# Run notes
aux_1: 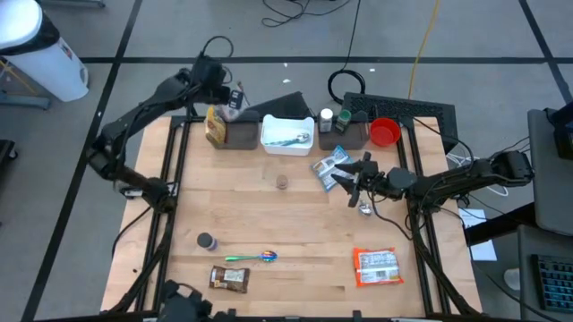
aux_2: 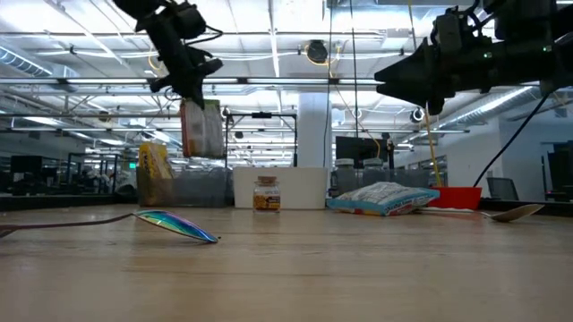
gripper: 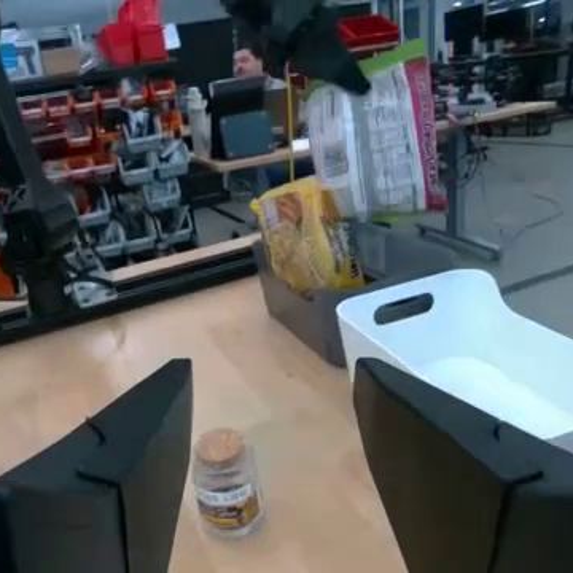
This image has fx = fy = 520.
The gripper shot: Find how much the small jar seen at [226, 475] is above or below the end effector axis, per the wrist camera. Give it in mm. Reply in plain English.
Around 151 millimeters down, I think.
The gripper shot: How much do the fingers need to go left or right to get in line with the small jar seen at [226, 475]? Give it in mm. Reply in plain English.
Approximately 8 millimeters to the left.
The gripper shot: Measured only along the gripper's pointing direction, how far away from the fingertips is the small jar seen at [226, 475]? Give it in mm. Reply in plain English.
147 millimeters ahead.
